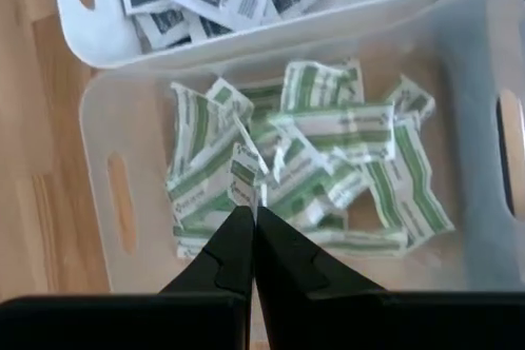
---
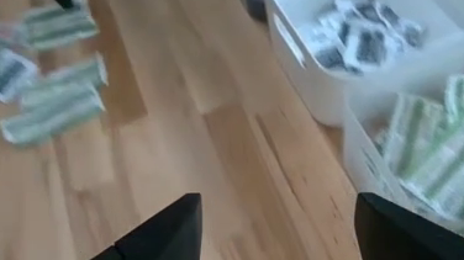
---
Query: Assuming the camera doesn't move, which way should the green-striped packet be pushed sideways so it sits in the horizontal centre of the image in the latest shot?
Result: right
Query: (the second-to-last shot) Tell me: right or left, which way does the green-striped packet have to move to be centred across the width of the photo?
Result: left
